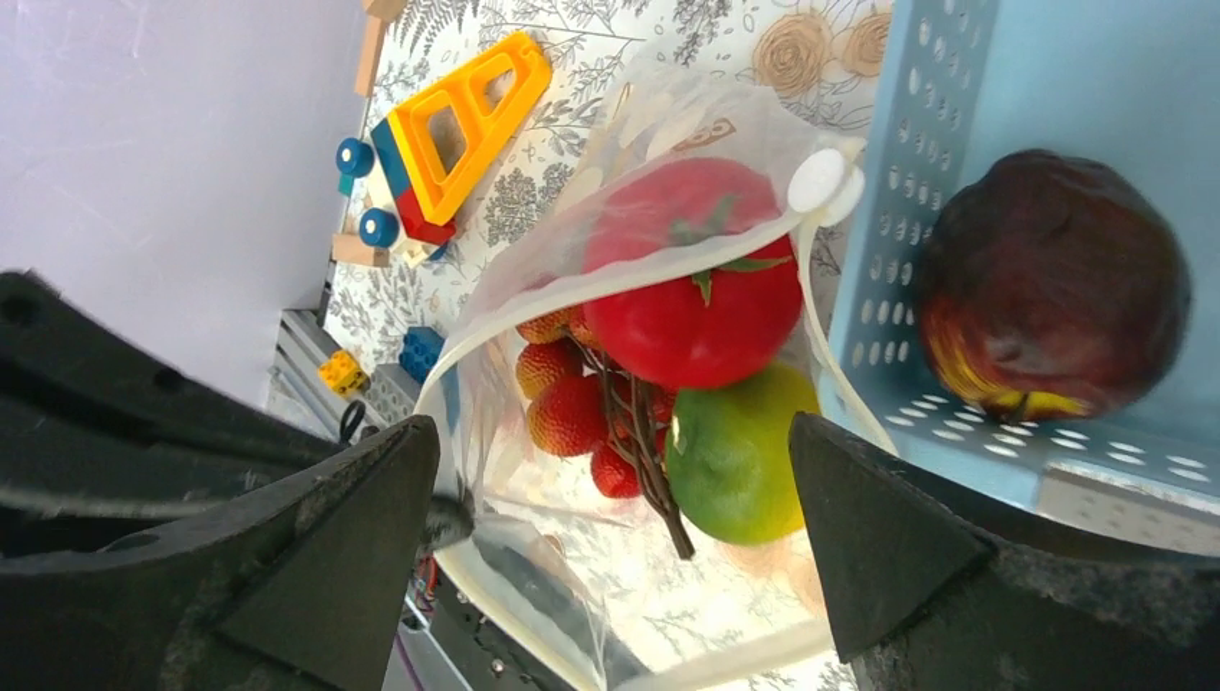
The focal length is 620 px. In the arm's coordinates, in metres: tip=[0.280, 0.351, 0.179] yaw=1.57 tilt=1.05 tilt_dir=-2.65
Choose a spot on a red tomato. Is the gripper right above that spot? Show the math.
Red tomato: pixel (692, 337)
Spot straight below the gripper: (799, 399)
Error right in the image ≈ -0.010 m
Error up in the image ≈ 0.022 m
Image right, in the arm's axes = (cos(yaw), sin(yaw)) = (cos(1.57), sin(1.57)) = (0.001, 1.000)
Image up, in the arm's axes = (-sin(yaw), cos(yaw)) = (-1.000, 0.001)
Move = error right · image right + error up · image up = -0.010 · (0.001, 1.000) + 0.022 · (-1.000, 0.001) = (-0.022, -0.010) m
Target = tip + move = (0.280, 0.351) + (-0.022, -0.010) = (0.258, 0.341) m
Length of the move = √((-0.022)² + (-0.010)²) = 0.024 m
Lined up (within 0.02 m)? 0.024 ≥ 0.02, so no
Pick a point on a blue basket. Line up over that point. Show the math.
Blue basket: pixel (1082, 78)
Spot straight below the gripper: (799, 399)
Error right in the image ≈ 0.083 m
Error up in the image ≈ 0.116 m
Image right, in the arm's axes = (cos(yaw), sin(yaw)) = (cos(1.57), sin(1.57)) = (0.001, 1.000)
Image up, in the arm's axes = (-sin(yaw), cos(yaw)) = (-1.000, 0.001)
Move = error right · image right + error up · image up = 0.083 · (0.001, 1.000) + 0.116 · (-1.000, 0.001) = (-0.116, 0.083) m
Target = tip + move = (0.280, 0.351) + (-0.116, 0.083) = (0.164, 0.434) m
Length of the move = √((-0.116)² + 0.083²) = 0.143 m
Lined up before the move (within 0.02 m)? 0.143 ≥ 0.02, so no
